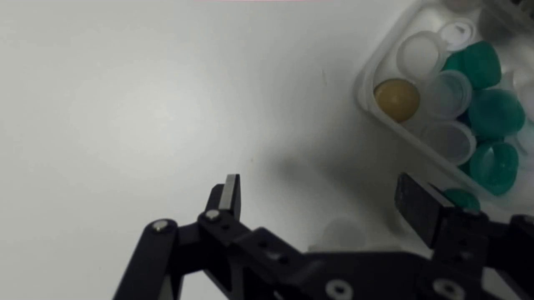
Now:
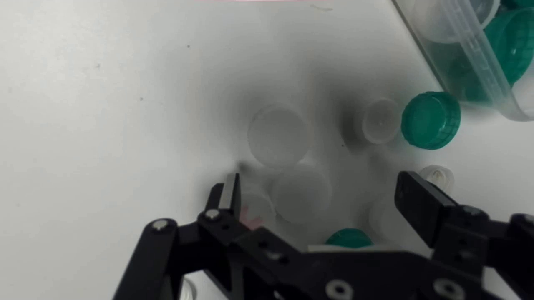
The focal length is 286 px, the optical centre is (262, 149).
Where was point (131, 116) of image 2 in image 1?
hidden
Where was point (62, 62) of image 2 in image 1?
hidden
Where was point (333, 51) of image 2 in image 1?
[369, 180]
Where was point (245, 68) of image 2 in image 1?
[314, 203]
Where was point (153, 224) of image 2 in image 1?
on the gripper
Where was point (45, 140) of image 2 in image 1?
hidden
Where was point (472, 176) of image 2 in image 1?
hidden
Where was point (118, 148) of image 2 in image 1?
hidden
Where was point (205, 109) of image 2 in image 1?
[294, 232]
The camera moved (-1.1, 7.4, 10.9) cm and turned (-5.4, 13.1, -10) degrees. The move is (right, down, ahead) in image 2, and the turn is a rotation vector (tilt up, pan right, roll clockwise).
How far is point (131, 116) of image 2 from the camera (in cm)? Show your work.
Match in image 1: hidden, so can't triangulate
Depth: about 15.7 cm
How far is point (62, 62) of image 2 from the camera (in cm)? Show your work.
Match in image 1: hidden, so can't triangulate
Depth: about 14.3 cm
